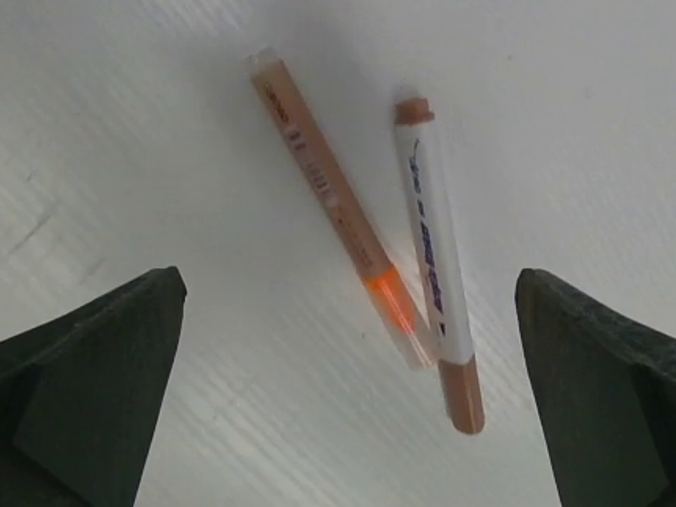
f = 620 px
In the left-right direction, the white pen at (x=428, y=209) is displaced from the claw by 24 mm to the right.
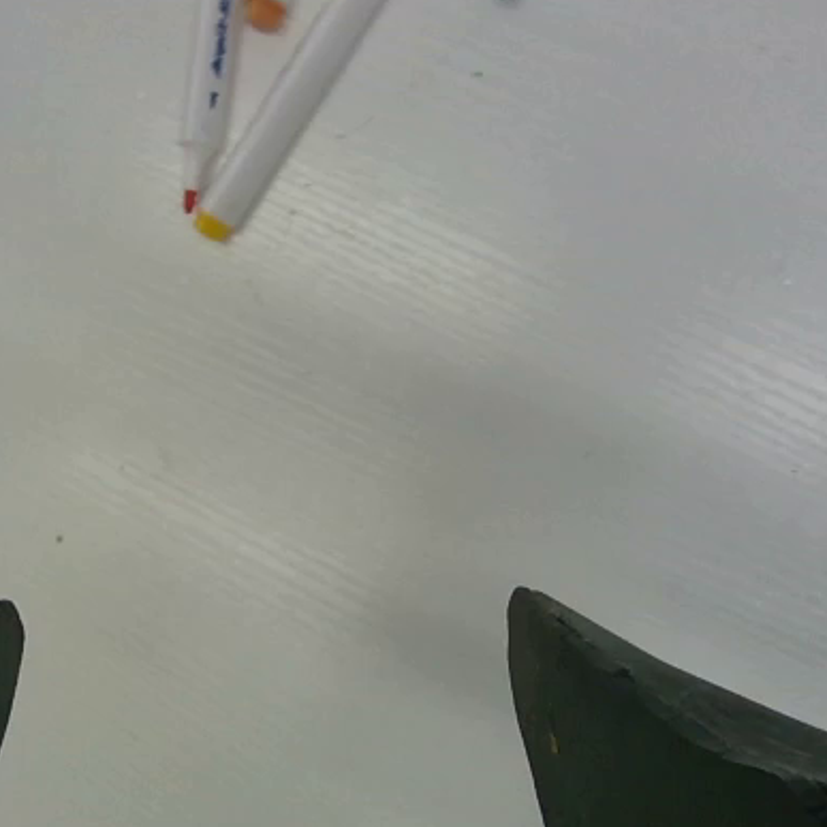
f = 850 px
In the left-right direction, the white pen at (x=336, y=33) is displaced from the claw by 19 mm to the right.
